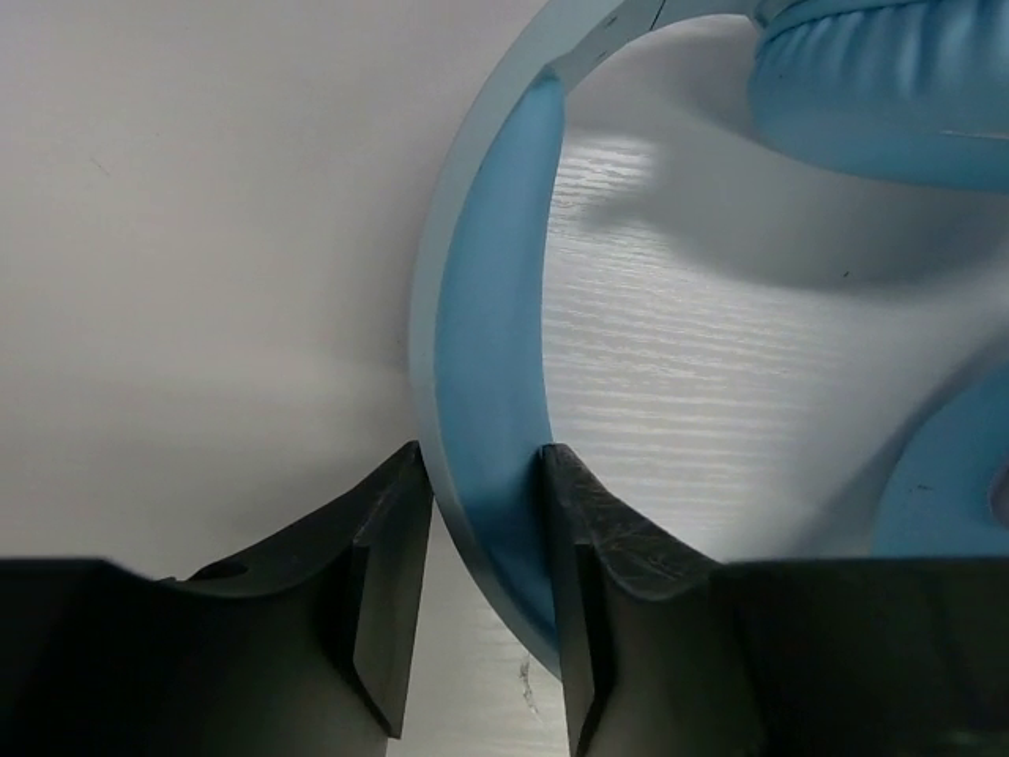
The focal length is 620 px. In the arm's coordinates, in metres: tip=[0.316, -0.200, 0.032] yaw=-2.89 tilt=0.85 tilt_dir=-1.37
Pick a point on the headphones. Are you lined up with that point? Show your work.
Headphones: pixel (867, 87)
Going straight down, the gripper lands at: (484, 454)
Error right in the image: about 0.060 m
Error up in the image: about 0.066 m
Image right, in the arm's axes = (cos(yaw), sin(yaw)) = (cos(-2.89), sin(-2.89)) = (-0.969, -0.249)
Image up, in the arm's axes = (-sin(yaw), cos(yaw)) = (0.249, -0.969)
Move = error right * image right + error up * image up = 0.060 * (-0.969, -0.249) + 0.066 * (0.249, -0.969) = (-0.042, -0.079) m
New position = tip + move = (0.316, -0.200) + (-0.042, -0.079) = (0.274, -0.279) m
Distance to move = sqrt((-0.042)^2 + (-0.079)^2) = 0.089 m
Lined up (within 0.02 m)? 0.089 >= 0.02, so no
